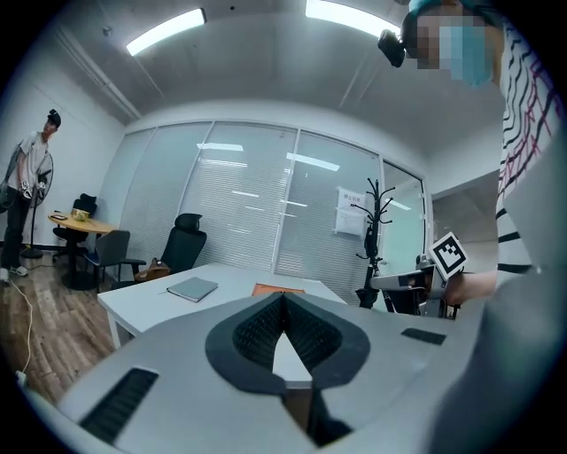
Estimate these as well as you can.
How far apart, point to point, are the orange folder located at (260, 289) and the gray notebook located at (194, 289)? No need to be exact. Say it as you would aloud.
thirty centimetres

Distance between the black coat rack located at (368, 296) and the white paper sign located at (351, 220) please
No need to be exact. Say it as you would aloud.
seventy-five centimetres

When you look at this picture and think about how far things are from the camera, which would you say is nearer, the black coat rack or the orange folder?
the orange folder

